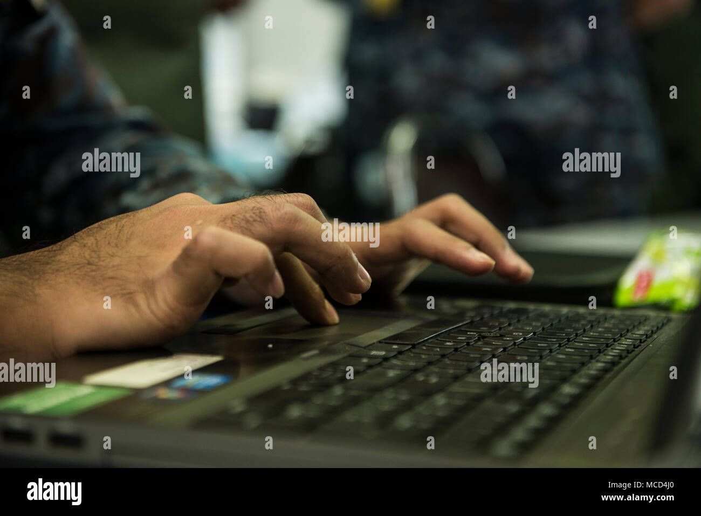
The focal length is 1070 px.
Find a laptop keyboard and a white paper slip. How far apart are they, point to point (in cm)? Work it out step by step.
Laptop keyboard: pixel (452, 379), depth ≈ 39.3 cm
White paper slip: pixel (150, 370), depth ≈ 40.4 cm
Difference in the image plane ≈ 11.3 cm
Depth difference = 40.4 - 39.3 = 1.1 cm
Straight-line distance = √(difference in the image plane² + depth difference²) = √(11.3² + 1.1²) = 11.4 cm
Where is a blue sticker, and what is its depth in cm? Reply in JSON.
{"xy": [201, 381], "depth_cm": 39.1}
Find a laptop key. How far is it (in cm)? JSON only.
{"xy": [423, 331], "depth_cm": 49.0}
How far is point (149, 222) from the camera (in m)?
0.511
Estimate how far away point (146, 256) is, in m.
0.486
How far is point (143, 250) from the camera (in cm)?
49.2
